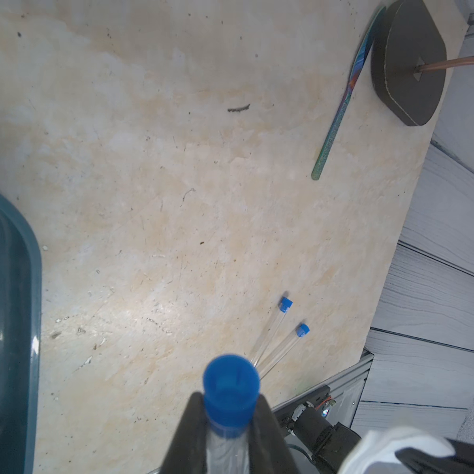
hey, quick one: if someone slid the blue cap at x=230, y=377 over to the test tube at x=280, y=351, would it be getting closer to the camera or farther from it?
Farther

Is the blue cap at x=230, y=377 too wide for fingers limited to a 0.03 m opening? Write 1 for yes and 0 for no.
0

